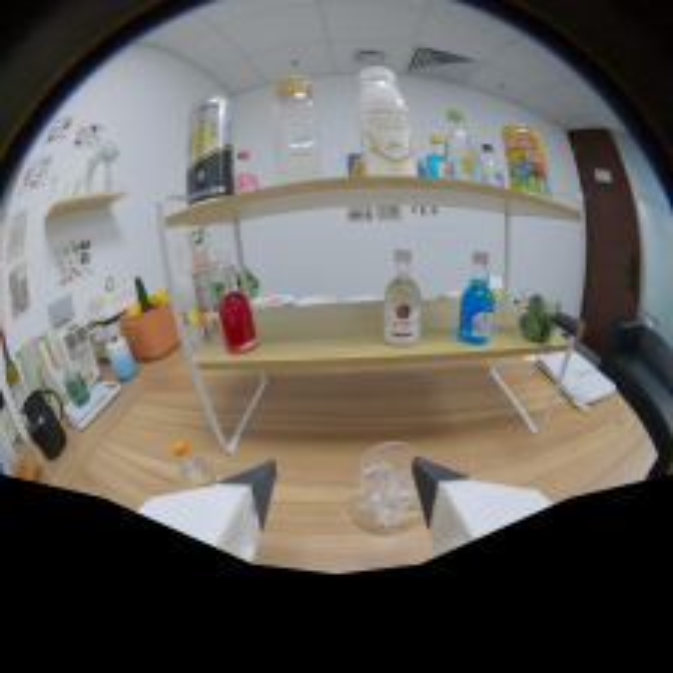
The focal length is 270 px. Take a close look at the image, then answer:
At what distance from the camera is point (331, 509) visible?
0.257m

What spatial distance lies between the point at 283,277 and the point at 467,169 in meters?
2.016

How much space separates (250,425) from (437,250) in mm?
1974

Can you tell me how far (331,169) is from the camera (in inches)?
67.79

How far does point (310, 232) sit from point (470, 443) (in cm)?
192.8

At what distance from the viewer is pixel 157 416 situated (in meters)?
0.420

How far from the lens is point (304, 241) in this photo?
196.7 centimetres

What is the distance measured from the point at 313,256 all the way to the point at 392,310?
1.878 metres

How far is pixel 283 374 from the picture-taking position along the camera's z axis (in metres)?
0.555

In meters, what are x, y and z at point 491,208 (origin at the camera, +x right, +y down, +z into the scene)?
(0.237, -0.199, 0.314)

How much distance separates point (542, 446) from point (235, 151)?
2508 millimetres

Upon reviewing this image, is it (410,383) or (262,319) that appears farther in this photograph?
(410,383)

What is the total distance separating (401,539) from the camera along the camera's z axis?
0.210m

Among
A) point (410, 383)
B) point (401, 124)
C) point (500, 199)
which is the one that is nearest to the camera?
point (401, 124)

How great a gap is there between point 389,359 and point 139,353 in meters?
0.765

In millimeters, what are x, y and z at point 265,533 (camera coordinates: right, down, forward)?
(-79, 217, 224)

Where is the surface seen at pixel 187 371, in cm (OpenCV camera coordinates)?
(-37.9, 8.3, 58.9)

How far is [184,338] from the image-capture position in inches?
10.38

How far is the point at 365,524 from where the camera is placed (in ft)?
0.727

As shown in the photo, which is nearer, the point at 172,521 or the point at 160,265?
the point at 172,521

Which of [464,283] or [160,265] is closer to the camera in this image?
[160,265]

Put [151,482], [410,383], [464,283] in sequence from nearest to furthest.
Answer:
[151,482]
[410,383]
[464,283]

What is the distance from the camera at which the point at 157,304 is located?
64.3cm
